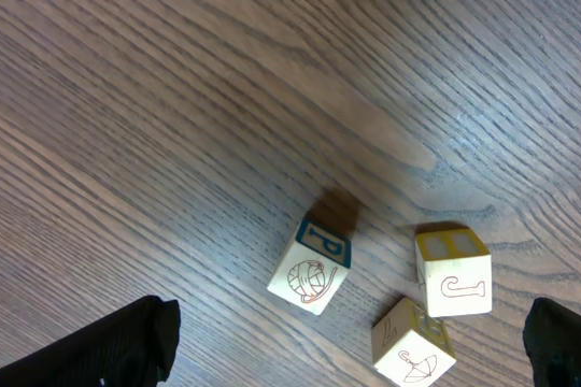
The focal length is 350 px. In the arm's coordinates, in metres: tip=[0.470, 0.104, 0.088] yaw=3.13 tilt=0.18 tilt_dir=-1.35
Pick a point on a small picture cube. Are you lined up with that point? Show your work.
Small picture cube: pixel (309, 275)
Spot straight below the gripper: (343, 209)
Offset right in the picture ≈ -0.015 m
Offset up in the picture ≈ -0.023 m
Picture right, in the arm's axes = (cos(yaw), sin(yaw)) = (cos(3.13), sin(3.13)) = (-1.000, 0.012)
Picture up, in the arm's axes = (-sin(yaw), cos(yaw)) = (-0.012, -1.000)
Move = offset right * picture right + offset up * picture up = -0.015 * (-1.000, 0.012) + (-0.023) * (-0.012, -1.000) = (0.015, 0.023) m
Target = tip + move = (0.470, 0.104) + (0.015, 0.023) = (0.485, 0.127) m
Length of the move = sqrt(0.015^2 + 0.023^2) = 0.027 m
Lined up (within 0.02 m)? 0.027 >= 0.02, so no
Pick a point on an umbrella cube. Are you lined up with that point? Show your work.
Umbrella cube: pixel (414, 356)
Spot straight below the gripper: (343, 209)
Offset right in the picture ≈ 0.037 m
Offset up in the picture ≈ -0.067 m
Picture right, in the arm's axes = (cos(yaw), sin(yaw)) = (cos(3.13), sin(3.13)) = (-1.000, 0.012)
Picture up, in the arm's axes = (-sin(yaw), cos(yaw)) = (-0.012, -1.000)
Move = offset right * picture right + offset up * picture up = 0.037 * (-1.000, 0.012) + (-0.067) * (-0.012, -1.000) = (-0.036, 0.067) m
Target = tip + move = (0.470, 0.104) + (-0.036, 0.067) = (0.434, 0.171) m
Length of the move = sqrt((-0.036)^2 + 0.067^2) = 0.076 m
Lined up (within 0.02 m)? 0.076 >= 0.02, so no
